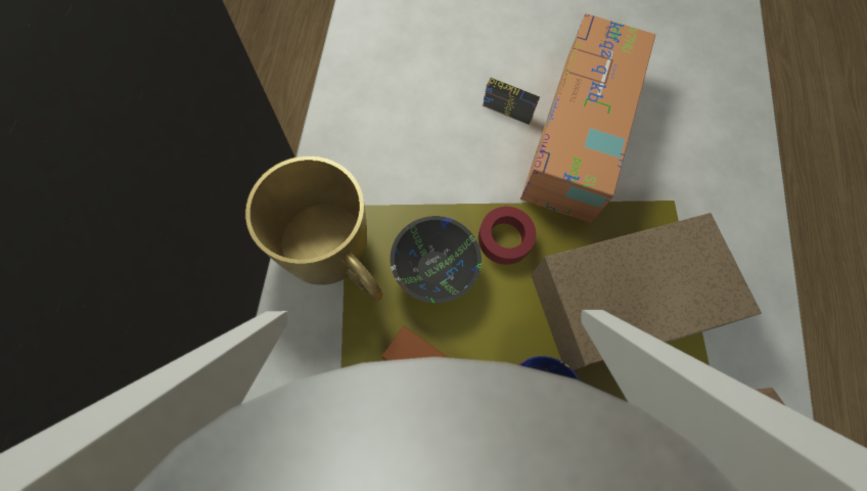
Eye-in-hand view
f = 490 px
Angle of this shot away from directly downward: 20°
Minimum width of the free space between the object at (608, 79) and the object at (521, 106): 1.5 centimetres
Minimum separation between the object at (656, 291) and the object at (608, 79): 3.5 centimetres
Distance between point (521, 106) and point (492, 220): 12.8 centimetres
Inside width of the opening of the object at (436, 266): 7.3 centimetres
